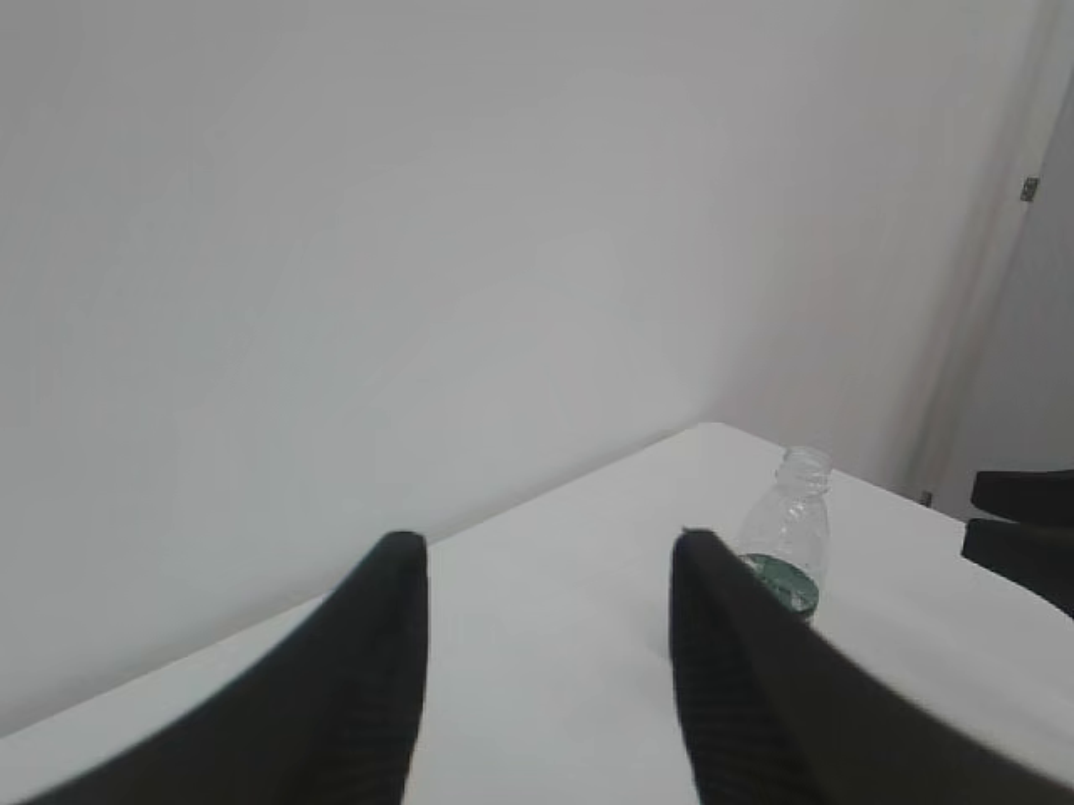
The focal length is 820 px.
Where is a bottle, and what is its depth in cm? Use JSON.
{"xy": [781, 545], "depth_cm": 51.1}
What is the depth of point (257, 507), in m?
0.554
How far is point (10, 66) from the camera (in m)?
0.357
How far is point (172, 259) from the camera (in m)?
0.444
